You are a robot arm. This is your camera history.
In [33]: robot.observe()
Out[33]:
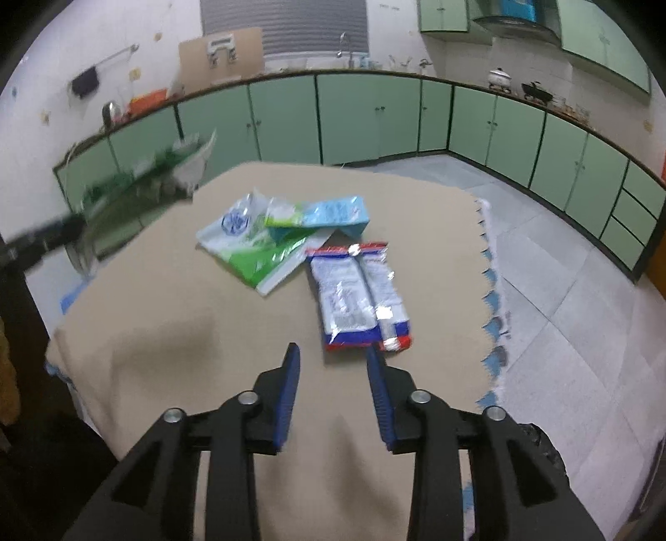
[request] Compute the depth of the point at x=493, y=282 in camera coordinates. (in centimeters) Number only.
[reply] 24.0
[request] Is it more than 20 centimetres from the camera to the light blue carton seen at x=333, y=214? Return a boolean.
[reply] true
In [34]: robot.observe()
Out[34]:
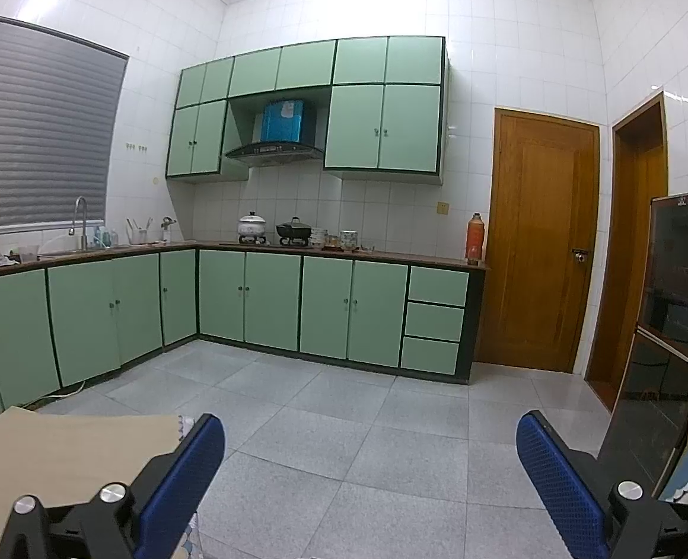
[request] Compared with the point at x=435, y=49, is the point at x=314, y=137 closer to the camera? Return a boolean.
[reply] false
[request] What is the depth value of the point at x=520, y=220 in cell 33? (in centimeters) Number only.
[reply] 128.8
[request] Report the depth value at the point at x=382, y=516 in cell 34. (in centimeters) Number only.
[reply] 107.9
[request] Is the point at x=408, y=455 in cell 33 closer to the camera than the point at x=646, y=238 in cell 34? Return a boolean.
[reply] true
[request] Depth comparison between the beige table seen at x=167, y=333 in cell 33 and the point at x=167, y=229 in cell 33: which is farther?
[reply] point at x=167, y=229 in cell 33
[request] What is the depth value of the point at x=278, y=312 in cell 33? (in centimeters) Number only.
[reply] 23.5
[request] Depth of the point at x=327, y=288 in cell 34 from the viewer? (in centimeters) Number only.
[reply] 246.9
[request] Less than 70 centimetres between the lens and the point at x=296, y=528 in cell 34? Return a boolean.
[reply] false
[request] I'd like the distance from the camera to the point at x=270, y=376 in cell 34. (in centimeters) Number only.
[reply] 229.1
